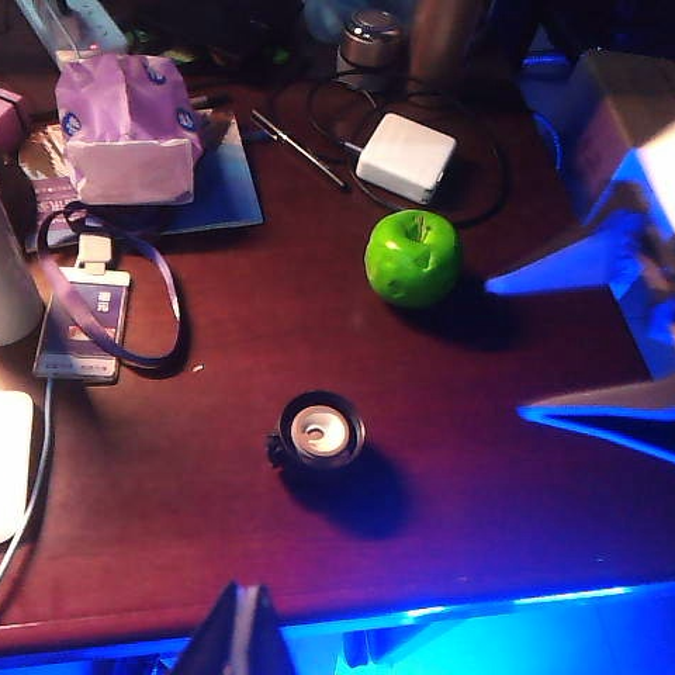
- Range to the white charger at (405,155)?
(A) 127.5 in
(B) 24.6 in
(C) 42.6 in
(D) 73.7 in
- B
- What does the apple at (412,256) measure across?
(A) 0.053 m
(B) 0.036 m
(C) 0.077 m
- C
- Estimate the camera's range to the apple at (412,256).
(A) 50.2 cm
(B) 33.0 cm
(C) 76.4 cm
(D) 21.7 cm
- A
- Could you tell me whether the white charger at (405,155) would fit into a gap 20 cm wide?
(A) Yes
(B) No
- A
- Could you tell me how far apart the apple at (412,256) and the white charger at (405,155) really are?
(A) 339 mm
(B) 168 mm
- B
